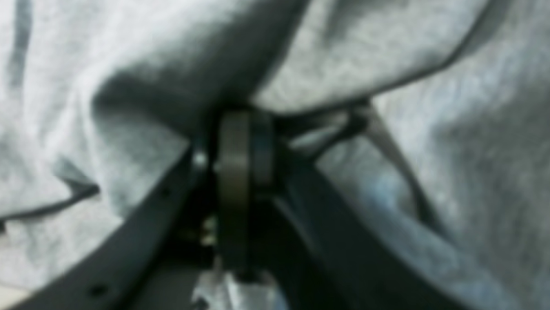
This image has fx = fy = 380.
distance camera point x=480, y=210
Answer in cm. around 10.8 cm
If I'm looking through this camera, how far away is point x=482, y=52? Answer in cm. around 10.9 cm
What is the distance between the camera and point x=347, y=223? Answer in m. around 0.075 m
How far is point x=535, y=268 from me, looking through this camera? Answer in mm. around 110 mm
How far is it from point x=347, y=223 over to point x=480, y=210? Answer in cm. around 5.3 cm
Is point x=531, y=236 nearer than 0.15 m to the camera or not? yes
